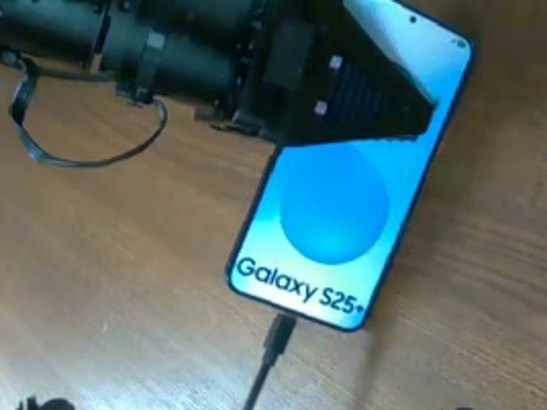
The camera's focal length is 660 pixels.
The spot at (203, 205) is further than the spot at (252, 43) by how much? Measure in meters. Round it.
From the viewpoint, the spot at (203, 205) is farther than the spot at (252, 43) by approximately 0.19 m.

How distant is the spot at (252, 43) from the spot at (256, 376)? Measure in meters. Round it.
From the spot at (256, 376) to the spot at (252, 43) it is 0.19 m.

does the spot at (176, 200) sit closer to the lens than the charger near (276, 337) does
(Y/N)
N

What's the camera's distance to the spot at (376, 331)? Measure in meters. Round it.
From where the picture was taken, the spot at (376, 331) is about 0.33 m away.

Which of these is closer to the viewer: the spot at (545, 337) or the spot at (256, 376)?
Of the spot at (545, 337) and the spot at (256, 376), nearest the camera position is the spot at (545, 337).

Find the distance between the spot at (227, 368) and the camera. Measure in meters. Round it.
Looking through the camera, the spot at (227, 368) is about 0.39 m away.

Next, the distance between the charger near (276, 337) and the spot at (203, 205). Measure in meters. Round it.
The actual distance between the charger near (276, 337) and the spot at (203, 205) is close to 0.12 m.

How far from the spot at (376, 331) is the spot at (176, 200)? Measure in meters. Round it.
The distance of the spot at (176, 200) from the spot at (376, 331) is about 0.19 m.

